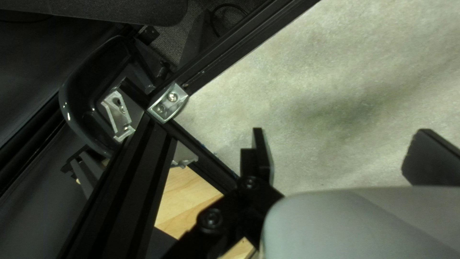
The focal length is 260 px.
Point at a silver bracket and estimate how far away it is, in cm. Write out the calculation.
Location: (168, 103)
Endpoints: (153, 115), (182, 89)
Size in the image = √((182 - 153)² + (115 - 89)²) = 39 px
Real size ≈ 3.4 cm
Depth = focal length · real size / size in the image = 260 · 3.4 / 39 = 22.7 cm
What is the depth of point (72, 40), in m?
0.741
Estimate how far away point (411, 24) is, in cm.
19.4
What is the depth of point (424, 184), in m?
0.134
